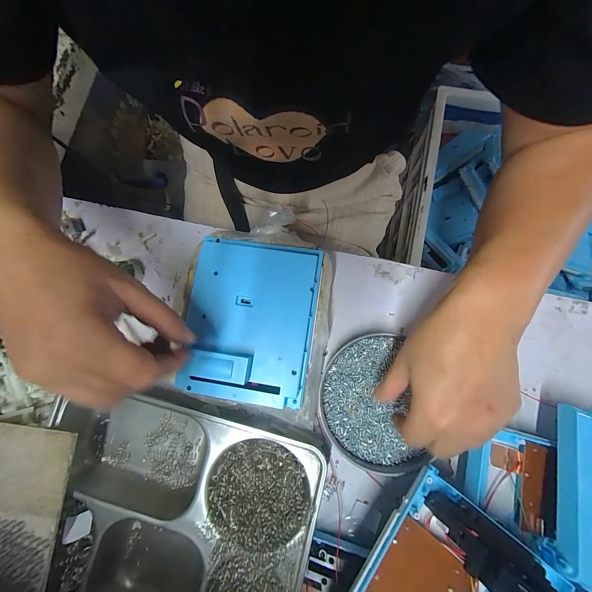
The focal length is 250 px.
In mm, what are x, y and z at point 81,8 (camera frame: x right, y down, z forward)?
(-149, -200, 176)

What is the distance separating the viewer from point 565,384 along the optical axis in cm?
27.0

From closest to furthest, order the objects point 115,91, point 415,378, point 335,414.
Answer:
1. point 415,378
2. point 335,414
3. point 115,91

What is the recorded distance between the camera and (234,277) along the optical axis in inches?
10.02

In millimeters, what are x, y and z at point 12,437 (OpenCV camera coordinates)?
(-287, 143, 257)

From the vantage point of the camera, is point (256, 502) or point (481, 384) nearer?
point (481, 384)

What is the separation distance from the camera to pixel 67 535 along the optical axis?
0.819 feet

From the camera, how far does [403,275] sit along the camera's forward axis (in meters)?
0.305

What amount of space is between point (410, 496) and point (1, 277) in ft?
1.045

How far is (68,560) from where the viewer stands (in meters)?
0.244

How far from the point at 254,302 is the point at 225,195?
0.202 m

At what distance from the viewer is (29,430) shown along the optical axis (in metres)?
0.258

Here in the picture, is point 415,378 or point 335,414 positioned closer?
point 415,378

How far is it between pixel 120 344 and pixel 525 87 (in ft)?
1.141

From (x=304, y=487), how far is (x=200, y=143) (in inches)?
15.41

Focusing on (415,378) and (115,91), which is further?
(115,91)

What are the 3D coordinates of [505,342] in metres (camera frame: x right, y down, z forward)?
(0.144, 0.032, 0.175)

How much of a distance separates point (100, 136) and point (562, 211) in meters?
0.983

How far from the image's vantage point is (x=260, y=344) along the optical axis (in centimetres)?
24.5

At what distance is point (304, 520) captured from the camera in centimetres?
23.5

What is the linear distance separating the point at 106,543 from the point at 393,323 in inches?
14.69

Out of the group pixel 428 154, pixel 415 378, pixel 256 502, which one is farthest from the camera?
pixel 428 154

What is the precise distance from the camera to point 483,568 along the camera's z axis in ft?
0.610
